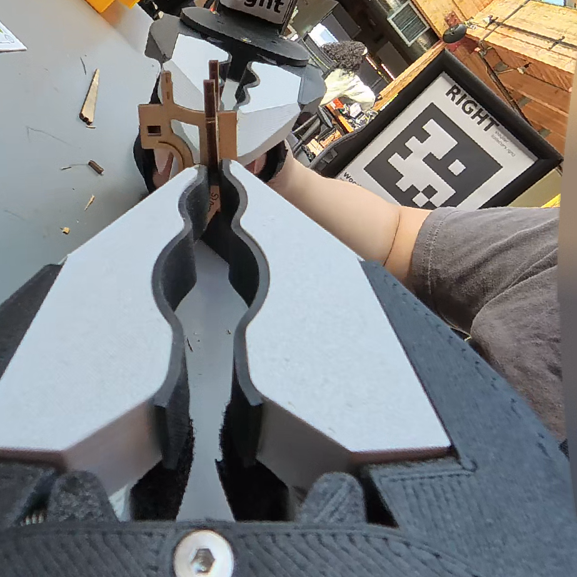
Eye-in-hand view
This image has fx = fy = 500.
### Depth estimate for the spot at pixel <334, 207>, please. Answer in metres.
It's about 0.436 metres away.

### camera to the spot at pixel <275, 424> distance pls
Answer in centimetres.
Somewhere near 7.3 centimetres.

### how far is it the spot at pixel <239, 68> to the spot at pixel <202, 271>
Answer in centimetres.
Just about 12.0 centimetres.

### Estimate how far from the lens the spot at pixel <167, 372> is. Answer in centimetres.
It's 7.5 centimetres away.

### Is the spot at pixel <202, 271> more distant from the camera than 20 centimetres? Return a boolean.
True

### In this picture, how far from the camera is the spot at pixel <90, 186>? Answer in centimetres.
Its depth is about 25.1 centimetres.

